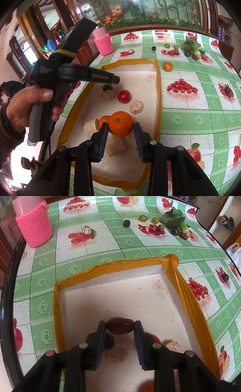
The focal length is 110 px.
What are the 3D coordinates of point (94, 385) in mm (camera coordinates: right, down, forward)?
(-35, 123, 111)

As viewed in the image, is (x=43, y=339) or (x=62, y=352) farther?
(x=43, y=339)

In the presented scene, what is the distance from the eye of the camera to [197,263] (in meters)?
0.250

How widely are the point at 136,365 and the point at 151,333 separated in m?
0.052

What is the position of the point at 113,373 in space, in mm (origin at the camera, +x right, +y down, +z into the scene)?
(-9, 106, 124)

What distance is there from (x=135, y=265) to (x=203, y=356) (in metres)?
0.182

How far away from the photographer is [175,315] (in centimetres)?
17.2

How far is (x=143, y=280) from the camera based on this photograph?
0.635ft

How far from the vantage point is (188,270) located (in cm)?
22.8

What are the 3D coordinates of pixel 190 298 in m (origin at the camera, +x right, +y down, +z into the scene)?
(0.106, 0.007, 0.147)

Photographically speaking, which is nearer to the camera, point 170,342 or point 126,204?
point 170,342

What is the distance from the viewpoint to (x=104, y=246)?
22.3 cm

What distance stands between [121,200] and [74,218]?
0.187m

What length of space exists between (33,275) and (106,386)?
23.1cm

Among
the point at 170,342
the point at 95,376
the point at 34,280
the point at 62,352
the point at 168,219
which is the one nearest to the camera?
the point at 62,352

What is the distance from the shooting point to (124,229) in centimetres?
26.3

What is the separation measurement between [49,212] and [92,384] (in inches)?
18.78

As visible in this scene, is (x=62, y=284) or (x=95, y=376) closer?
(x=95, y=376)

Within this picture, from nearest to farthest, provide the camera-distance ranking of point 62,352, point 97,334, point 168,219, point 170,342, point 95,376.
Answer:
point 62,352 → point 97,334 → point 95,376 → point 170,342 → point 168,219

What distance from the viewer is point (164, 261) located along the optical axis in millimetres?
170

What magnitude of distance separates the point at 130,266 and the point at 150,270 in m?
0.043

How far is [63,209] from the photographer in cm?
27.1

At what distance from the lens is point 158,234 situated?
277 millimetres
